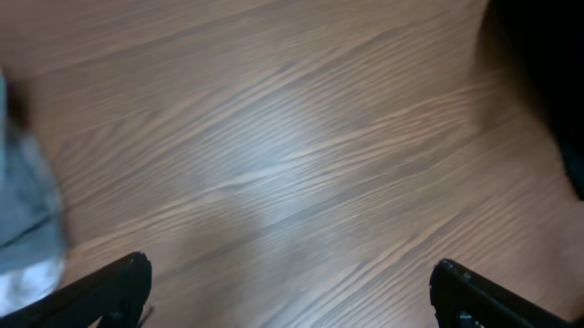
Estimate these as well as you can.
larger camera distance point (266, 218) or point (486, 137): point (486, 137)
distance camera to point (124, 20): 387 mm
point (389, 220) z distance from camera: 395 mm
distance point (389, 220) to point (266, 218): 163 mm
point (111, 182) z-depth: 352 mm
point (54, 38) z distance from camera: 370 mm
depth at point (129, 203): 352 mm
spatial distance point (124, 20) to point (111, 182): 215 mm
